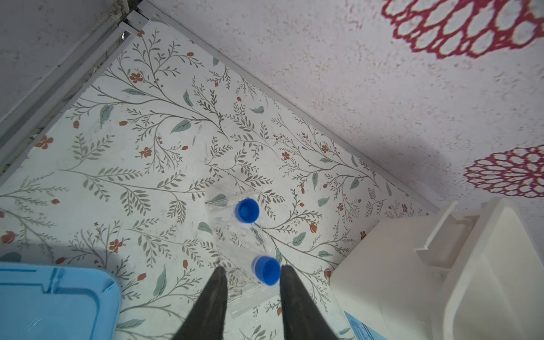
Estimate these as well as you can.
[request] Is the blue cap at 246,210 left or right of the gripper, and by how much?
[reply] 0.5 centimeters left
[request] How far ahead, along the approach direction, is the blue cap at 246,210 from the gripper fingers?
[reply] approximately 4.3 centimeters
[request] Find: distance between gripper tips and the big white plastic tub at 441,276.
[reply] approximately 22.3 centimeters
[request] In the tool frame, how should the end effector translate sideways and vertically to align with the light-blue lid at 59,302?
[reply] 20.4 centimeters left, 12.0 centimeters down
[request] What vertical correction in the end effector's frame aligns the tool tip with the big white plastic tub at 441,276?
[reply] 9.3 centimeters down
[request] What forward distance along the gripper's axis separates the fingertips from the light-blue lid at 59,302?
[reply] approximately 6.0 centimeters
